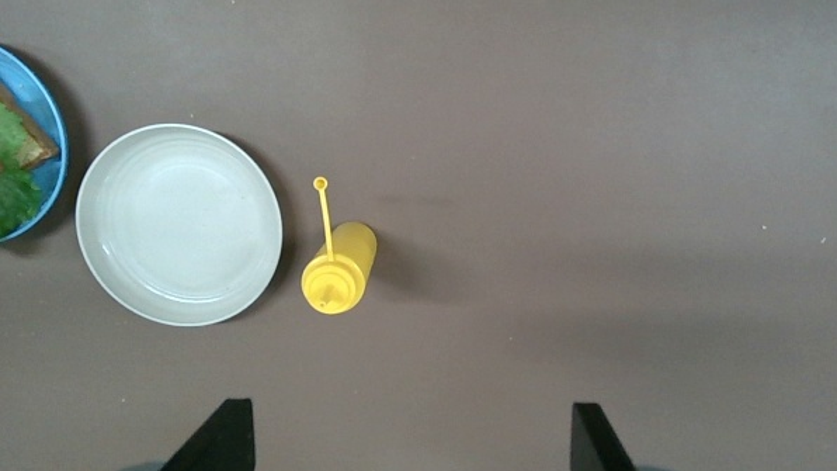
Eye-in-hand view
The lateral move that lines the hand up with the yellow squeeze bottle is 7.6 centimeters to the left.
